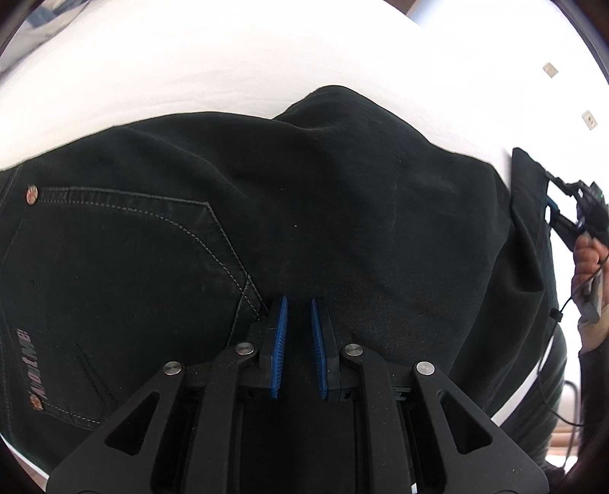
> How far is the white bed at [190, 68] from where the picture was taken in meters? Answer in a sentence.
The range from the camera to the white bed at [190, 68] is 0.172 meters.
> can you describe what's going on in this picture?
a pair of black jeans or similar dark clothing is spread out over a white surface, with a gripper's two jaws reaching in from the bottom. over on the right, a person's hand is holding another black gripper-like tool that seems to be pinching part of the fabric.
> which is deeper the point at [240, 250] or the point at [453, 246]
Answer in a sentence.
From the camera's viewpoint, the farther of the point at [240, 250] and the point at [453, 246] is the point at [453, 246].
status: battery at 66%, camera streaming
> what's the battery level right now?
the battery is at 66%.
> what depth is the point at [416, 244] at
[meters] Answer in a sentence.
The z-distance from the camera to the point at [416, 244] is 0.173 meters.
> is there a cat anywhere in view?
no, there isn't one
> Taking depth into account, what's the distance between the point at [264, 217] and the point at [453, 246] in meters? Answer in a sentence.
Measured in 3D, the distance from the point at [264, 217] to the point at [453, 246] is 0.164 meters.
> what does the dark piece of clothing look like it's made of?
it looks like black denim or a similar cotton fabric.
